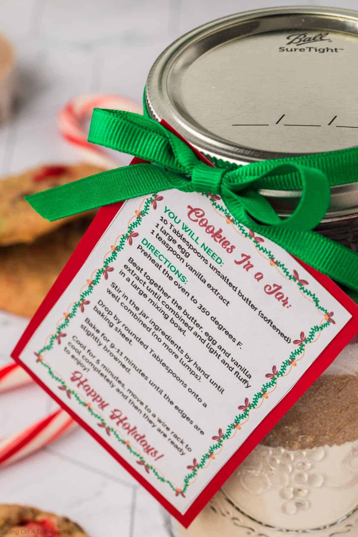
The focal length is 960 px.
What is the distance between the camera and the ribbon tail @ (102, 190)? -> 251 millimetres
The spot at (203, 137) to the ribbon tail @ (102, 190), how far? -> 33 millimetres
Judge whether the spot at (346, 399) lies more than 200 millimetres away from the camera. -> Yep
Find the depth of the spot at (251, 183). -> 226 millimetres
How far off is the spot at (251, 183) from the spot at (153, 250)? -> 36 millimetres
